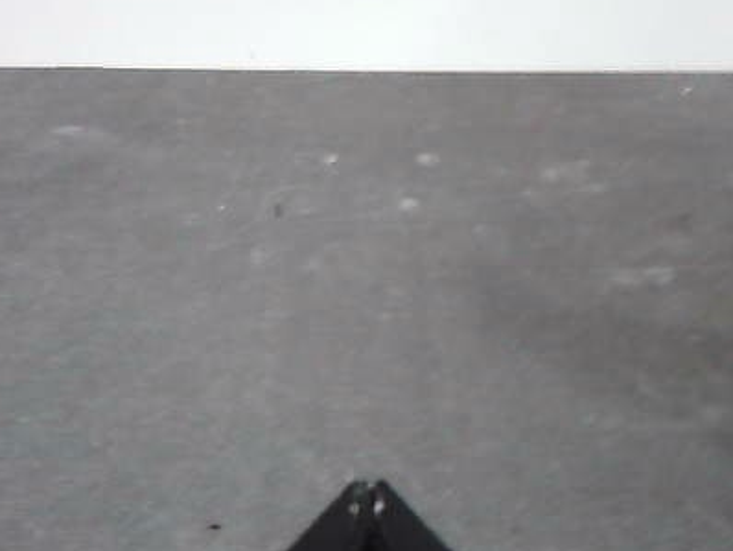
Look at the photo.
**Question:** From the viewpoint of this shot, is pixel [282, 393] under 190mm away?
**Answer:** No.

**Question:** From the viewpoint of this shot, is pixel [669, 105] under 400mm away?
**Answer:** No.

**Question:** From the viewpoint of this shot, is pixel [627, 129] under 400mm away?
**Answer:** No.

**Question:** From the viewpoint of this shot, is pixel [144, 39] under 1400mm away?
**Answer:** Yes.

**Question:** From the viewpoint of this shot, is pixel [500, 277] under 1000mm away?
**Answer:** Yes.

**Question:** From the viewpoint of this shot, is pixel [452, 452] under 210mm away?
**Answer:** No.

